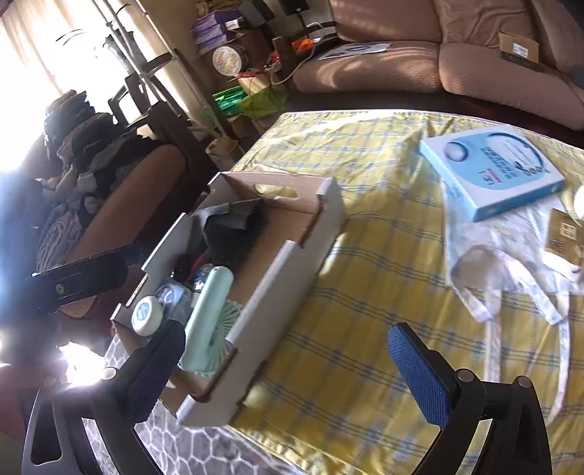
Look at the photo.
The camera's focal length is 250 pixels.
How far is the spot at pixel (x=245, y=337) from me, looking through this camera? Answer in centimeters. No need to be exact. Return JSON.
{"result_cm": 17}
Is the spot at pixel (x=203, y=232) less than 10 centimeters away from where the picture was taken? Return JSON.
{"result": false}
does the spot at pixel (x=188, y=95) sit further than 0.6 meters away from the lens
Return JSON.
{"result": true}
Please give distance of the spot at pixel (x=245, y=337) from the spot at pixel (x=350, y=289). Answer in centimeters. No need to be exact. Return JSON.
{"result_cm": 10}
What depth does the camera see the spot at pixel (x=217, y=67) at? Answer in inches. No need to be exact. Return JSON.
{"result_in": 54}
